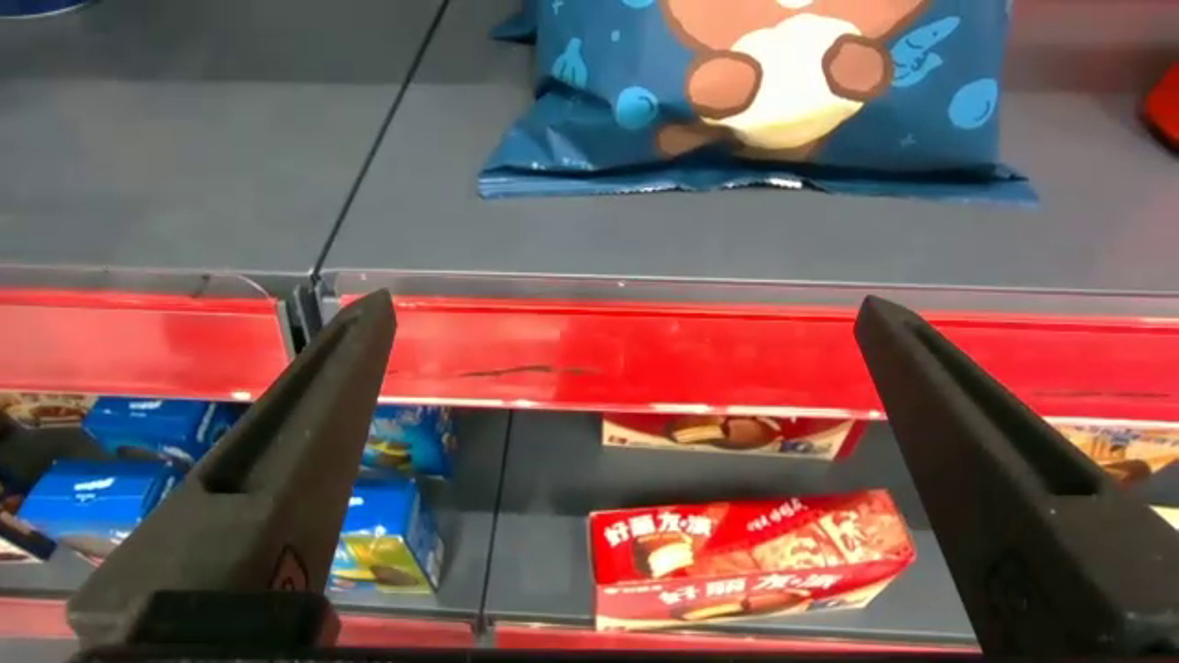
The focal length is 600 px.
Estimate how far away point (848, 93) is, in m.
0.199
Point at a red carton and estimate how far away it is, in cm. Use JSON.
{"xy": [726, 560], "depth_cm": 45.6}
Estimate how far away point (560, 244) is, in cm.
21.9
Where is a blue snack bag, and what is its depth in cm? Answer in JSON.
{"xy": [829, 94], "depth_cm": 19.9}
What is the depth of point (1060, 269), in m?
0.206
